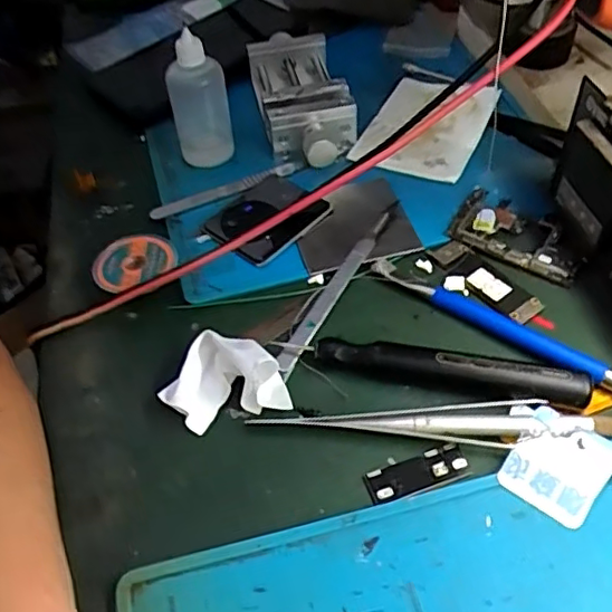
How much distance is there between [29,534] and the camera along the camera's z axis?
8.60 inches

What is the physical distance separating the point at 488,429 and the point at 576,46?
29.2 centimetres

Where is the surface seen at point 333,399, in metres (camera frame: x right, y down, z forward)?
(0.013, 0.044, 0.303)

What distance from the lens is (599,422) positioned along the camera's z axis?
0.275 m

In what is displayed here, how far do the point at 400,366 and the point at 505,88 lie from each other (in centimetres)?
24.3

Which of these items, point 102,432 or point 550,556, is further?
point 102,432

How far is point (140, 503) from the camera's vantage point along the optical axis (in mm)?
276

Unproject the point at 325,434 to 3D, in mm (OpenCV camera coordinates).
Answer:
(9, 58, 290)

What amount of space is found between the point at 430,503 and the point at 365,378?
0.220 feet

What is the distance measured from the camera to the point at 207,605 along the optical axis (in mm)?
245

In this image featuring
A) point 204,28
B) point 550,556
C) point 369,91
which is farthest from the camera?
point 204,28

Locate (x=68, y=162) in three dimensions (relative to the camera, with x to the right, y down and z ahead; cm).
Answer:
(-15.4, -9.3, 42.0)

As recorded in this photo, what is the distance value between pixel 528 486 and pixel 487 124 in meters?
0.241

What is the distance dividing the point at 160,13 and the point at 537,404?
1.481 ft

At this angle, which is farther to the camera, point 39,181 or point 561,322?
point 39,181

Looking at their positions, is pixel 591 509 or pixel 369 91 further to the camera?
pixel 369 91

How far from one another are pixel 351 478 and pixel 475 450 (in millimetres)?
55

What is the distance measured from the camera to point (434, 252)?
0.358 metres

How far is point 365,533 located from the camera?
260mm

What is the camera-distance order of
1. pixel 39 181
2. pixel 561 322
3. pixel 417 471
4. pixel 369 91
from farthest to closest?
pixel 39 181, pixel 369 91, pixel 561 322, pixel 417 471

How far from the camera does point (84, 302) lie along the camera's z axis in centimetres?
33.8

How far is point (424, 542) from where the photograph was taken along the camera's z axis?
0.257 meters

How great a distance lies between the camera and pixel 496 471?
0.895 feet
